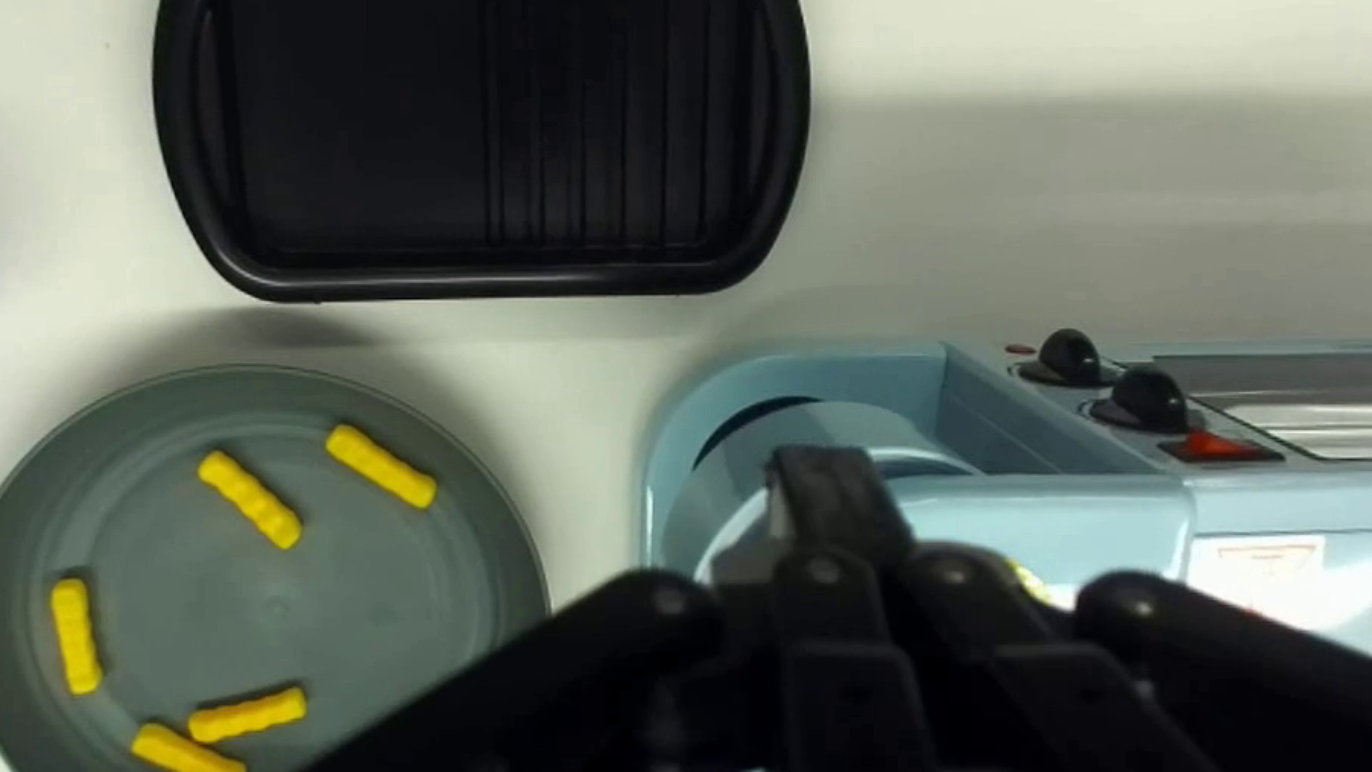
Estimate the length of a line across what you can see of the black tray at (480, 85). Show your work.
Physical span: about 26.2 cm
Edge pixels: (155, 99), (807, 99)
Span in the image = 807 - 155 = 652 px
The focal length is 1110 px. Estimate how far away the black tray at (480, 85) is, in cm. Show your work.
Depth = focal length * physical span / span in the image = 1110 * 26.2 / 652 = 44.6 cm
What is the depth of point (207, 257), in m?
0.45
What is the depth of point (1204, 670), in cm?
11.0
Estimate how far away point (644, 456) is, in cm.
51.8
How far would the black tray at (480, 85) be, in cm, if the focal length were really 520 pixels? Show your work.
Depth = focal length * physical span / span in the image = 520 * 26.2 / 652 = 20.9 cm
